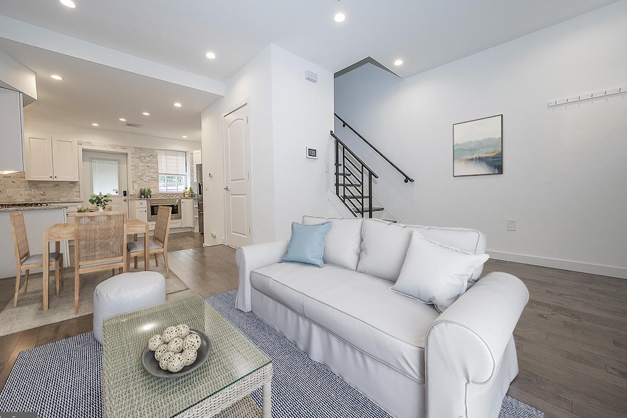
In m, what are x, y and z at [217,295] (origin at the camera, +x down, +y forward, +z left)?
(0.84, 2.52, 0.95)

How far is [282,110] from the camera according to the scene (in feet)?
11.4

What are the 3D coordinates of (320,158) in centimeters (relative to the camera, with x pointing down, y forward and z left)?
(-80, 401, -10)

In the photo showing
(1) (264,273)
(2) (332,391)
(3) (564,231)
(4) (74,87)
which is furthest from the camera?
(4) (74,87)

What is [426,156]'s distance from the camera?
4193 millimetres

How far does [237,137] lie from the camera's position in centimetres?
407

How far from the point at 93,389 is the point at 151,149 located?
7001mm

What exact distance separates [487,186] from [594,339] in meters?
2.32

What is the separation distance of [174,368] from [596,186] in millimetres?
4288

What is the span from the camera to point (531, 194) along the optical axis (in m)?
3.35

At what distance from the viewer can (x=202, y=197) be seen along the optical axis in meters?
5.88

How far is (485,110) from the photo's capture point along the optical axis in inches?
142

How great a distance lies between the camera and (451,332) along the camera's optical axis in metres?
0.92

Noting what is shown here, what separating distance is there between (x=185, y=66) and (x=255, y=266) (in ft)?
11.2

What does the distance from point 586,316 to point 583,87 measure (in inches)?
102

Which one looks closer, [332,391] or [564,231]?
[332,391]

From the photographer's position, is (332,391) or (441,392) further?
(332,391)

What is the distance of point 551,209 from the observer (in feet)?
10.6

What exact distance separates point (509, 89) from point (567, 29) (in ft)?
2.43

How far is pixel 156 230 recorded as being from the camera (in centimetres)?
344

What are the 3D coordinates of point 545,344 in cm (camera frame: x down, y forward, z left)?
(88, 171, -150)

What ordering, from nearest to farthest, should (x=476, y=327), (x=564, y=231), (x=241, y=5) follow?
(x=476, y=327) < (x=241, y=5) < (x=564, y=231)

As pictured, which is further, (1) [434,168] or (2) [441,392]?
(1) [434,168]
